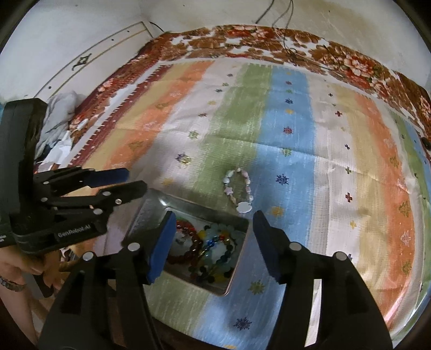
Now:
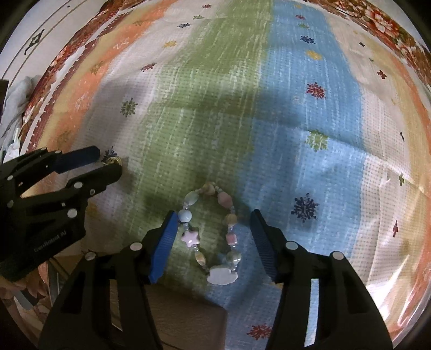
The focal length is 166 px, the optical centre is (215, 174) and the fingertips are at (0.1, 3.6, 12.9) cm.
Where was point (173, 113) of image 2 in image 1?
[219, 140]
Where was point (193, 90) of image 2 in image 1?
[229, 130]
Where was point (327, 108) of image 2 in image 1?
[292, 138]
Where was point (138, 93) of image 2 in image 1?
[199, 128]
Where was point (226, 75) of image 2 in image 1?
[244, 124]
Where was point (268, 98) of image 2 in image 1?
[263, 135]
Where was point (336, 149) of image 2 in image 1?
[296, 155]
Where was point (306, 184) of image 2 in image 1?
[282, 170]
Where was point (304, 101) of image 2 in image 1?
[281, 135]
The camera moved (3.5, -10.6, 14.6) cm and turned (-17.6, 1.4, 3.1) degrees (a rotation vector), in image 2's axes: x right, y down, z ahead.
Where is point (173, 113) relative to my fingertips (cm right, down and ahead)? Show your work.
Same point in image 1: (219, 140)
Lens distortion: too large to triangulate
Depth: about 14.4 cm
Right of the camera: about -4.0 cm
Down from the camera: about -5.7 cm
Offset = (right, down, depth) - fingertips = (-4.0, -5.7, 14.4) - (0.1, 3.6, 12.9) = (-4.1, -9.3, 1.5) cm
Would the fingertips close on that exact spot? no
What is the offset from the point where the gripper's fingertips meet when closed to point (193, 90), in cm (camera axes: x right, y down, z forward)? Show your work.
Same point in image 1: (229, 130)
Lens distortion: too large to triangulate
Depth: about 14.7 cm
Right of the camera: about -2.2 cm
Down from the camera: about -8.3 cm
Offset = (right, down, depth) - fingertips = (-2.2, -8.3, 14.7) - (0.1, 3.6, 12.9) = (-2.3, -11.9, 1.8) cm
Would the fingertips close on that exact spot? no
